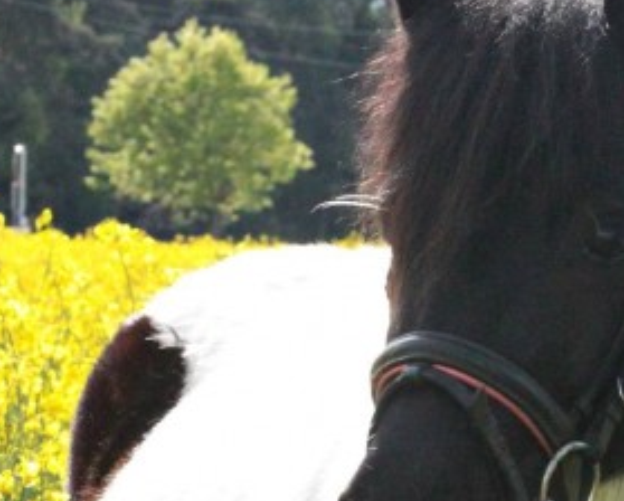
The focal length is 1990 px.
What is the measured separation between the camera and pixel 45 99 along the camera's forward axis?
57.1 m

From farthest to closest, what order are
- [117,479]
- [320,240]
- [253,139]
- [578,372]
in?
[253,139]
[320,240]
[117,479]
[578,372]

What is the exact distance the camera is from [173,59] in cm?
5363

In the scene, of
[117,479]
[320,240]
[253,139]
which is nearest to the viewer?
[117,479]

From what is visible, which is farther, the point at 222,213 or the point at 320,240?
the point at 222,213

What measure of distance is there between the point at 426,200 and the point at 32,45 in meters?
55.3

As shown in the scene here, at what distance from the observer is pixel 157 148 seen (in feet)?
168

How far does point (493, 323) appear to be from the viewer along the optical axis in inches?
101

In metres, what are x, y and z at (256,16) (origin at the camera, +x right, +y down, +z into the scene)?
(-1.86, -7.81, 67.54)

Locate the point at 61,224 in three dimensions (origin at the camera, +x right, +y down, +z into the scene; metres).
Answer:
(-7.23, -0.73, 58.27)

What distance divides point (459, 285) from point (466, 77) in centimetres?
32

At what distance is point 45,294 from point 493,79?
6.35 meters

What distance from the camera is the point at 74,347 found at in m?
7.54

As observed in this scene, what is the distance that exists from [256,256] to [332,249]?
218 mm

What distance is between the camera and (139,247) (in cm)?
835

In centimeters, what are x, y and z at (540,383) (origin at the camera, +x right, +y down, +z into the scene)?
(29, 17, 256)

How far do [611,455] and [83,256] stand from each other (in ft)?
44.9

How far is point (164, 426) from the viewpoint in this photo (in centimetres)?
441

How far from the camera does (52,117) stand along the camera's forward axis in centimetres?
5782

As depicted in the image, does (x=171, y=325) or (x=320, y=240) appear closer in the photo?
(x=171, y=325)

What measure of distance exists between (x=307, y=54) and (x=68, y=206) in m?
13.0

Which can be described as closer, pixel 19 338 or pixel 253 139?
pixel 19 338

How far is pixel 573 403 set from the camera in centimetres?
260
